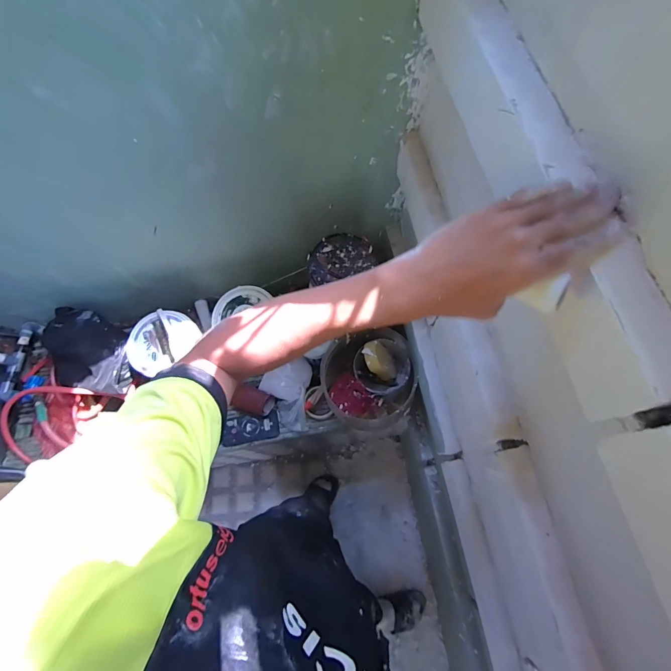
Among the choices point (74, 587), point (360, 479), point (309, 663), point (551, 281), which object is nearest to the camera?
point (74, 587)

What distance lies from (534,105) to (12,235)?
1265 millimetres

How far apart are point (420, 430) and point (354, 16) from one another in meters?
0.92

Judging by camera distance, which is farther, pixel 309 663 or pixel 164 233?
pixel 164 233

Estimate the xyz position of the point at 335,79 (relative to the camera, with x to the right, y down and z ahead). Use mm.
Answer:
(0, -414, 583)

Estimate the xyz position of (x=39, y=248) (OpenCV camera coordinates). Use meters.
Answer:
(-0.865, -0.254, 1.058)

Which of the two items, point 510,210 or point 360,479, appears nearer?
point 510,210

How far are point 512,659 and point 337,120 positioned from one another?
998mm

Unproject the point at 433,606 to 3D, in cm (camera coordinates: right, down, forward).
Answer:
(34.8, 96.5, 128.7)

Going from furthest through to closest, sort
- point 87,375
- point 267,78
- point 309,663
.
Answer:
point 87,375 > point 267,78 > point 309,663

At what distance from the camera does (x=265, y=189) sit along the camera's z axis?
2.495 feet

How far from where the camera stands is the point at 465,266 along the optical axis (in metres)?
0.28

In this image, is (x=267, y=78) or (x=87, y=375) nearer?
(x=267, y=78)

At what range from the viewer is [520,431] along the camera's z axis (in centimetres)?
49.9

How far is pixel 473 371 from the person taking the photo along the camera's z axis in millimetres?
543

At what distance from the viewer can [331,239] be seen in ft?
2.67

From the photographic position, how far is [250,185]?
748 millimetres

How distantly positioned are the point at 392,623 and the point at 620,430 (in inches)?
51.42

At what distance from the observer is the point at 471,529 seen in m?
0.72

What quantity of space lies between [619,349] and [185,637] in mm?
347

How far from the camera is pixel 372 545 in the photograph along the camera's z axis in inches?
54.24

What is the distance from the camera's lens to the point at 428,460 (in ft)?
3.32

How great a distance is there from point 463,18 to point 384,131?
0.31m
